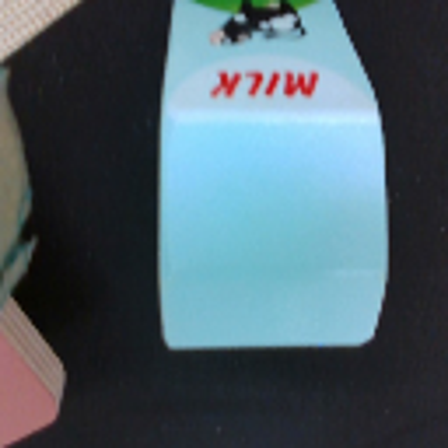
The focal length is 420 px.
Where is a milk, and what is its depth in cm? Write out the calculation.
Location: (271, 194)
Endpoints: (159, 175), (383, 175)
Apparent size = 383 - 159 = 224 px
Physical size ≈ 4.4 cm
Depth = focal length · physical size / apparent size = 420 · 4.4 / 224 = 8.3 cm
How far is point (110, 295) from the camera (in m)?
0.186
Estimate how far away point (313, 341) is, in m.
0.096
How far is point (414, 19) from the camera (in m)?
0.137
